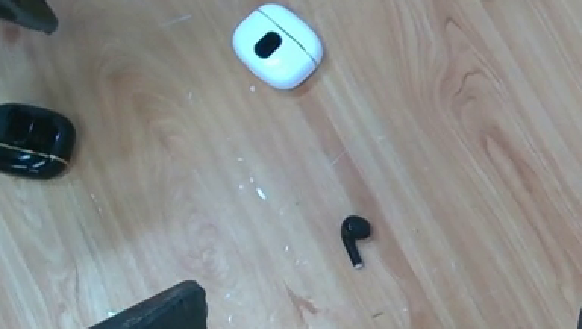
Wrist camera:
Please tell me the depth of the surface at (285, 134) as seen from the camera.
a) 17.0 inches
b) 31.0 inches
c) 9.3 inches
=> a
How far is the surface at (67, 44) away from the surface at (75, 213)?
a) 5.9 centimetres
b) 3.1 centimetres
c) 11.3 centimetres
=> c
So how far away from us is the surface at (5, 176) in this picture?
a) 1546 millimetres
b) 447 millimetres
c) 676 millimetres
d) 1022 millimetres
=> b
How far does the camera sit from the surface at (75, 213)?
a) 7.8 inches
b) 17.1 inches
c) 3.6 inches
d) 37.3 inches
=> b
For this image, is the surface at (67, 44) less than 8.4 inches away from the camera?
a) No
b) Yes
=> a
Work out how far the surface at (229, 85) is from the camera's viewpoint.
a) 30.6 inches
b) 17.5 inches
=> b
